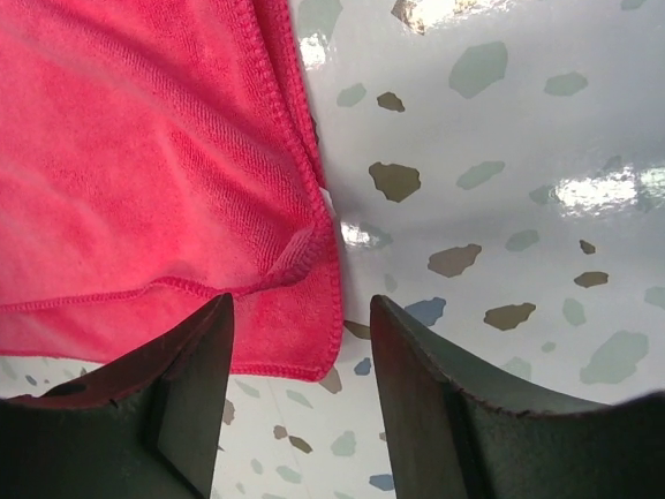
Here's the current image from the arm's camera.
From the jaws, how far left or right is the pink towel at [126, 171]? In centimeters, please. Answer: Left 8.1 cm
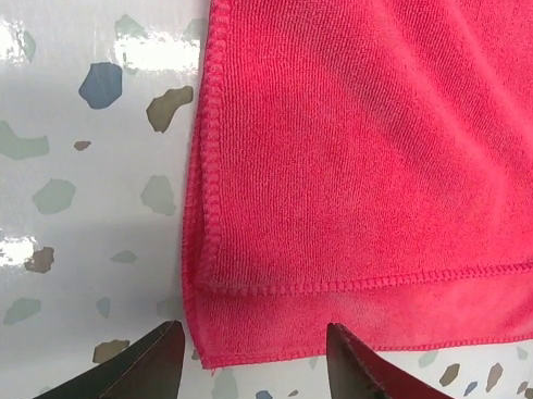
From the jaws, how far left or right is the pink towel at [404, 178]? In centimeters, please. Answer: Right 6.5 cm
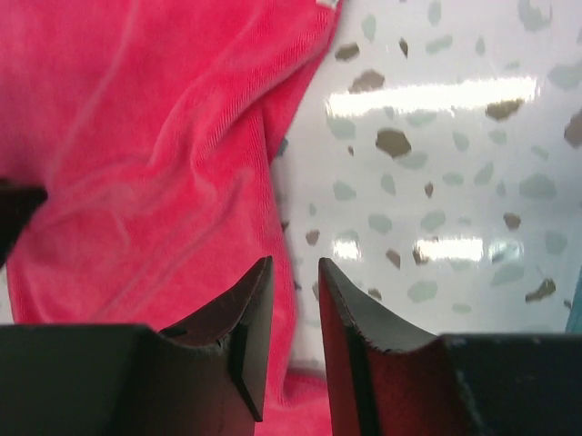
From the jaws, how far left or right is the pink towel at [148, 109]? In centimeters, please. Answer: Left 9.9 cm
